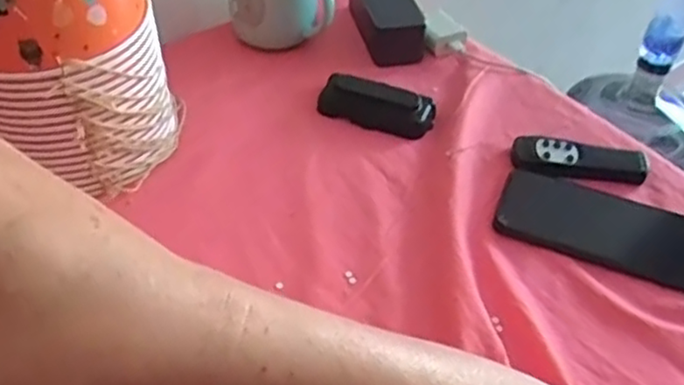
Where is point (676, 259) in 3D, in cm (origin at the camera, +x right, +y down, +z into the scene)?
(27.6, 5.5, 57.3)

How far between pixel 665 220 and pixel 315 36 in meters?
0.39

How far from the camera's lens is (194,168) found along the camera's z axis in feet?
1.98

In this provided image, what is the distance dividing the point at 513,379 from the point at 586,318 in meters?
0.21

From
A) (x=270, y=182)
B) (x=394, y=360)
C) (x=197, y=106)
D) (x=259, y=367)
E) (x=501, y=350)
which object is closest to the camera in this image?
(x=259, y=367)

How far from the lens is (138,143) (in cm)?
57.0

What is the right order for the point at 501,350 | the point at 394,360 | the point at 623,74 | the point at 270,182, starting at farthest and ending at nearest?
the point at 623,74
the point at 270,182
the point at 501,350
the point at 394,360

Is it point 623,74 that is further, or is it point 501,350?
point 623,74

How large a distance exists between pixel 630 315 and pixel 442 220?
0.505 ft

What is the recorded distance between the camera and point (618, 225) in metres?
0.60

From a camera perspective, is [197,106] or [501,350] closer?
[501,350]

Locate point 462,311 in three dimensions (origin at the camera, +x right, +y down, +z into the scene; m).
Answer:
(0.084, 0.084, 0.486)

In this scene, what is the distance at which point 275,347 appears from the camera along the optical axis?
0.748 feet

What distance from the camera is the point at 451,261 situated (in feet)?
1.70

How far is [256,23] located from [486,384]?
50.2 centimetres

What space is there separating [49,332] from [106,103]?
1.187 ft

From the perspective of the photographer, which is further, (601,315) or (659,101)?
(659,101)

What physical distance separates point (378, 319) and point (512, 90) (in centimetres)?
30.3

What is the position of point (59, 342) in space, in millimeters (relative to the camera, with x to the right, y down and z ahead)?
(-78, 41, 189)

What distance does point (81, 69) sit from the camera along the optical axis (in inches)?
19.11

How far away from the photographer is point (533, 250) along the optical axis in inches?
21.51

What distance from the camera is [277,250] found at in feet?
1.77

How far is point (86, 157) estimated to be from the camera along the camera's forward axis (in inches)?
21.07
